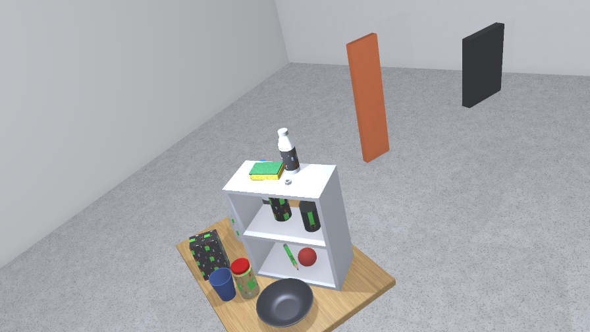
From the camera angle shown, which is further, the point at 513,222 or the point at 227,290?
the point at 513,222

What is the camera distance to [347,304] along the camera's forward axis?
1.381m

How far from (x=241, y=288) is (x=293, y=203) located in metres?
0.524

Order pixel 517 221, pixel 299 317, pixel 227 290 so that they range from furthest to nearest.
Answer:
pixel 517 221 → pixel 227 290 → pixel 299 317

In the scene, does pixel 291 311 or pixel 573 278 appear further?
pixel 573 278

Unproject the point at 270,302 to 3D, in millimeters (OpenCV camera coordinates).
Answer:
(-83, 459, 1436)

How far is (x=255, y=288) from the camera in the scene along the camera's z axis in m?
1.466

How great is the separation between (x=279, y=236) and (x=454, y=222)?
145.8 centimetres

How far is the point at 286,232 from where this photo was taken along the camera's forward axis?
1.415 metres

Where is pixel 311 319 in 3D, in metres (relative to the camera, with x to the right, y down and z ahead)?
(0.054, 0.488, 1.362)

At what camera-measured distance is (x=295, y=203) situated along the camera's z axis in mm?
1871

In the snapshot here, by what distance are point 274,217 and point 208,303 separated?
3.727 feet

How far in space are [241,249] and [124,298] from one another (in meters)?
1.254

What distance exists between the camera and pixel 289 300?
1436 mm

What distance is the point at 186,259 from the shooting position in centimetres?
172.3

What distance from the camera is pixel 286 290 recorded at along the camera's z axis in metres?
1.461

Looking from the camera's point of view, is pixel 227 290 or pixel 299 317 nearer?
pixel 299 317

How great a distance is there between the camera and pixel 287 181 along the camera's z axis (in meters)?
1.307

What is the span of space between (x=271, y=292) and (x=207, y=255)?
0.272 metres

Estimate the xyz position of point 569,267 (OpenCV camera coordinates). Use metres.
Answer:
(1.334, 0.494, 2.075)

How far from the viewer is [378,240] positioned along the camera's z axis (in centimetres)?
249.5

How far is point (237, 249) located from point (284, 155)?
577 mm

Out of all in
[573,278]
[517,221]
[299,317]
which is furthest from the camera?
[517,221]
